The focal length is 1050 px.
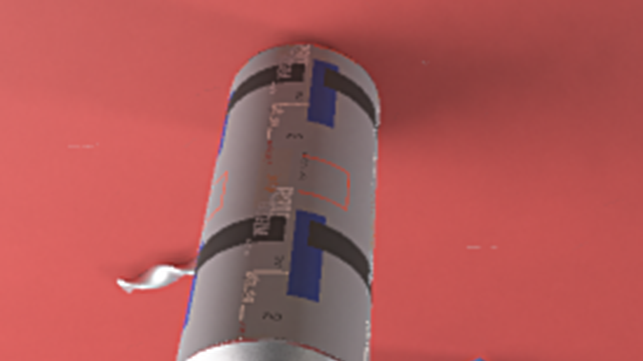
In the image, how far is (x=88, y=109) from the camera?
15.38 inches

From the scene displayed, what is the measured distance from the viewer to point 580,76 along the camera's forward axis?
365 mm

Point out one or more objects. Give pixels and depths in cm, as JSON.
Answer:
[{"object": "can", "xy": [285, 261], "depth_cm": 28.7}]

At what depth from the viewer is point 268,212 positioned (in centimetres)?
30.1

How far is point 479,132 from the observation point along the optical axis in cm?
38.6

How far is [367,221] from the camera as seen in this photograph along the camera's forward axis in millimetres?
319

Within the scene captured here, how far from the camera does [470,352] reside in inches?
18.87
